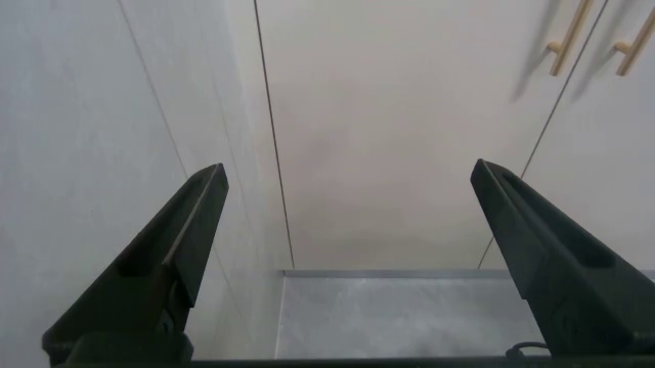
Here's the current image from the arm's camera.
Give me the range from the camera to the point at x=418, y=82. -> 45.8 cm
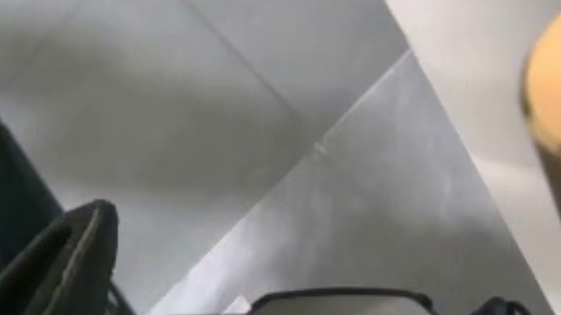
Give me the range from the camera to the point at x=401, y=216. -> 81.9 cm
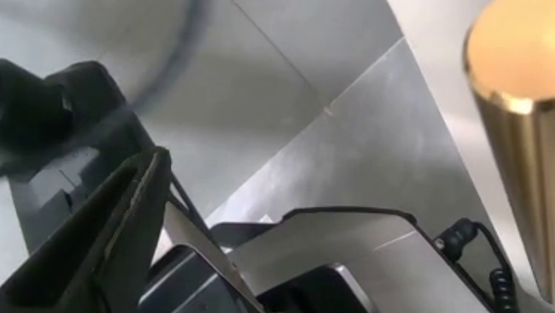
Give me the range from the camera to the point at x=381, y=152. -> 82.6 cm
